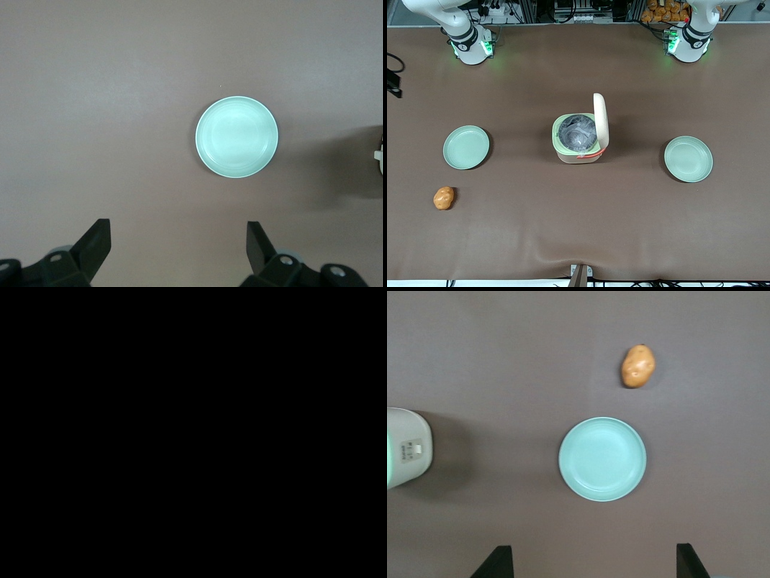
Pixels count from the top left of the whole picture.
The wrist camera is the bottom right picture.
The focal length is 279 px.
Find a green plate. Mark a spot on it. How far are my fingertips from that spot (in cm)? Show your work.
Where the fingertips would meet: at (597, 541), depth ≈ 15.5 cm
Green plate: at (602, 459), depth ≈ 65.4 cm
Forward = object depth − fingertip depth = 65.4 − 15.5 = 49.9 cm
Right of the fingertips ≈ -1.9 cm
Down from the fingertips ≈ -2.3 cm
Straight-line distance = √(forward² + right² + down²) = √(49.9² + (-1.9)² + (-2.3)²) = 50.0 cm
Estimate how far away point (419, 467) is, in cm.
58.1
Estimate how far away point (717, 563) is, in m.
0.718
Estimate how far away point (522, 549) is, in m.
0.689
